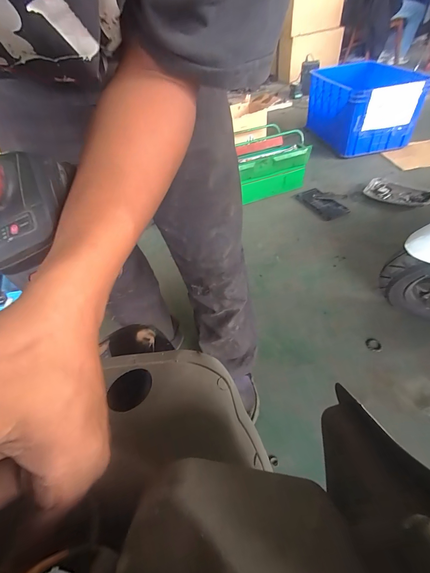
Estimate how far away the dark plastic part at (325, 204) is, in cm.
145.6
